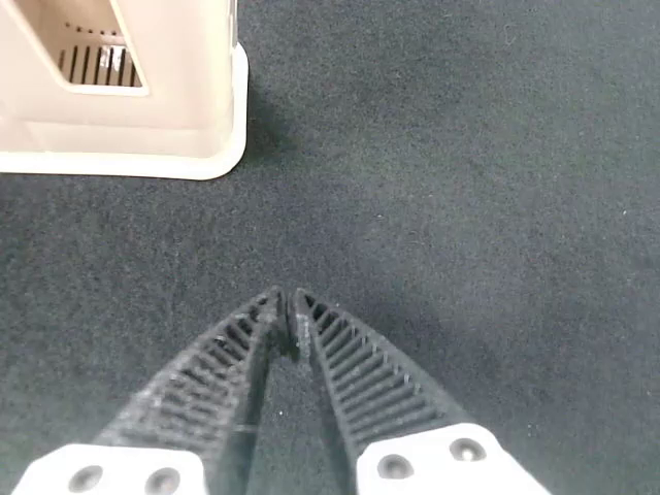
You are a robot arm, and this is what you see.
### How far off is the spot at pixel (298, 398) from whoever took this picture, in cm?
around 16.5 cm

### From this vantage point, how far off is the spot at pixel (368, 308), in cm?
around 17.7 cm

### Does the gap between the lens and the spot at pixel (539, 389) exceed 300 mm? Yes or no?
no

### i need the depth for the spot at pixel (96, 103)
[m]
around 0.136 m

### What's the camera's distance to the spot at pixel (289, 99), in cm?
around 19.7 cm

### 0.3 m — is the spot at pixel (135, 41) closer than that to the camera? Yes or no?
yes

